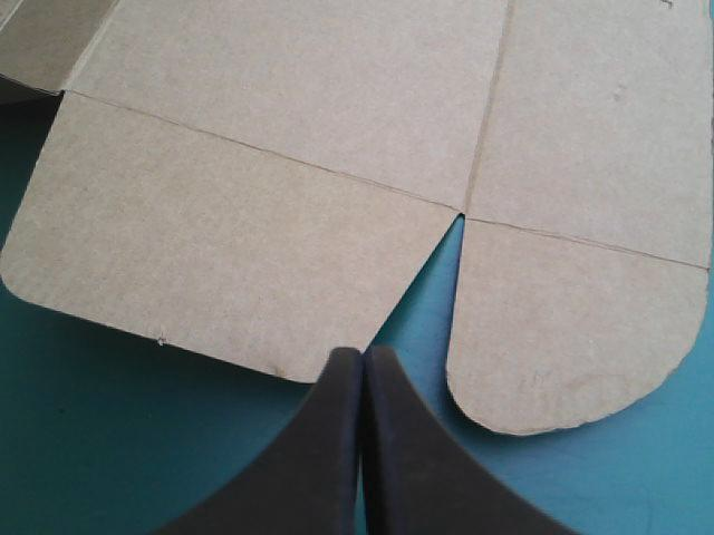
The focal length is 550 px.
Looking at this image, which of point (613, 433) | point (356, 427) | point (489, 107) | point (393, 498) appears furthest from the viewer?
point (489, 107)

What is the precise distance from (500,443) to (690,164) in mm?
148

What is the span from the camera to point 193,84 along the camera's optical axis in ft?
0.878

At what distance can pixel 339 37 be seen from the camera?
28.7 cm

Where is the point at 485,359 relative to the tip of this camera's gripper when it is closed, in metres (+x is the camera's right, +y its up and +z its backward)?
(0.048, -0.013, -0.087)

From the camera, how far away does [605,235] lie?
23.1 centimetres

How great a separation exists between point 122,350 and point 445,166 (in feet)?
0.516

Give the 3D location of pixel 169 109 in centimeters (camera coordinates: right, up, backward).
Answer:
(-8.7, 6.2, -25.9)

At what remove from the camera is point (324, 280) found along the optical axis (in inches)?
8.65

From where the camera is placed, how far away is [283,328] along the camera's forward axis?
0.682 ft

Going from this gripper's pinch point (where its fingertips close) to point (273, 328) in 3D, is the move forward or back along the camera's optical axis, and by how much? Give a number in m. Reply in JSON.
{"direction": "forward", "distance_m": 0.085}

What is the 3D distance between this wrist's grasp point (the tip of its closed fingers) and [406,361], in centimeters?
9.5

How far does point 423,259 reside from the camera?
228 mm

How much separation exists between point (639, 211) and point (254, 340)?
168 mm

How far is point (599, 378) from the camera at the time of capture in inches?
8.08

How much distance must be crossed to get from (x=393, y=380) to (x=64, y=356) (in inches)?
6.88

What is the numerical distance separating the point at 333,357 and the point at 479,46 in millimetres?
217

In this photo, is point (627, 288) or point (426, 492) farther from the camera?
point (627, 288)

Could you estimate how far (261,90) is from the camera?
0.880 ft

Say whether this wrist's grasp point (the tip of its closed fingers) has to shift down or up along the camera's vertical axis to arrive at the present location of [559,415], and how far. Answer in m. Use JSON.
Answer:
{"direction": "down", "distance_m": 0.030}

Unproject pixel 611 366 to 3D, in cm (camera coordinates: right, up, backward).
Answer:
(9.6, -4.7, -20.7)

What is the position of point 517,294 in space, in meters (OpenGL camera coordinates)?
(0.065, -0.021, -0.221)

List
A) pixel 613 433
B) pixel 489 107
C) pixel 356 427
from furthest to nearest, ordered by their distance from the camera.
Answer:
pixel 489 107 > pixel 613 433 > pixel 356 427

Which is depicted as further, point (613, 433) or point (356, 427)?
point (613, 433)

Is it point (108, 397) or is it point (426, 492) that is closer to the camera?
point (426, 492)

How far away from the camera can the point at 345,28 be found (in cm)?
28.9

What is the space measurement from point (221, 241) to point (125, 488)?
0.097 m
